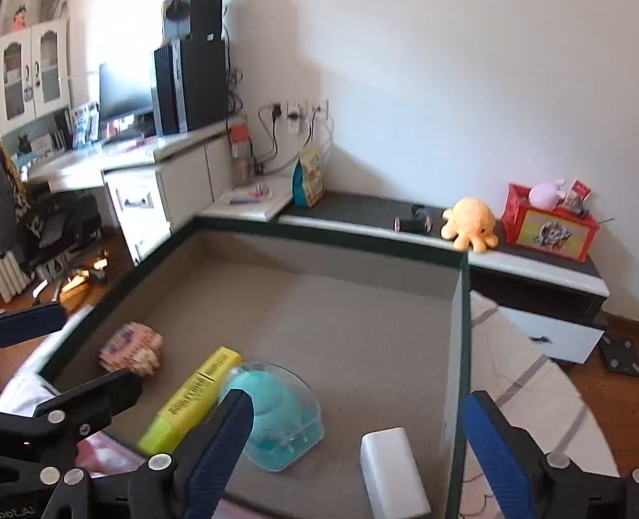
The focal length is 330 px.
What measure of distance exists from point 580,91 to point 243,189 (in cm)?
134.0

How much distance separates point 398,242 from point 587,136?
1.169 m

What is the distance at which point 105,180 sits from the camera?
3.325ft

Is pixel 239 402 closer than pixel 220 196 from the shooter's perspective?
Yes

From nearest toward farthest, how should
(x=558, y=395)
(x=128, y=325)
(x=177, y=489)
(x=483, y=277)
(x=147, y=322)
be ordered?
(x=177, y=489), (x=558, y=395), (x=128, y=325), (x=147, y=322), (x=483, y=277)

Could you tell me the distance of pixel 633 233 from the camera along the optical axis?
917mm

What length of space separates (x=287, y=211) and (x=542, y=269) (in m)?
0.896

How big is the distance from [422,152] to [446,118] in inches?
6.49

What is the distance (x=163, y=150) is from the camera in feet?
3.062

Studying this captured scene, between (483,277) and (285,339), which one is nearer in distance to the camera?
(285,339)

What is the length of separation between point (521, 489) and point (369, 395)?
161 mm

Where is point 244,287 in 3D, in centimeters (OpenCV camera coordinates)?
(-7.3, 2.6, 31.3)

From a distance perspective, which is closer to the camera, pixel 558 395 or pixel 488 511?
pixel 488 511

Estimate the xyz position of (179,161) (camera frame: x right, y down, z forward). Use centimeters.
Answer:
(-47.5, -34.1, 101.3)

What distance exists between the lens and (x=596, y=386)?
88.5 cm

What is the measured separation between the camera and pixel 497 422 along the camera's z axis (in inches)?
2.99

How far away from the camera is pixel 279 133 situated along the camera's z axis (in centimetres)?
128.8

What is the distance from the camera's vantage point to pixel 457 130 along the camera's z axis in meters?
1.062

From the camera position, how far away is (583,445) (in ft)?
0.486

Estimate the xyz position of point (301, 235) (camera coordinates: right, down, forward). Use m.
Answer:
(-0.017, -0.023, 0.307)

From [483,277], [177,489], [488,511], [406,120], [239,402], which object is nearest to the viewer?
[177,489]

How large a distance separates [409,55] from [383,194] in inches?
22.42

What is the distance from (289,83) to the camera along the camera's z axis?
3.870 ft
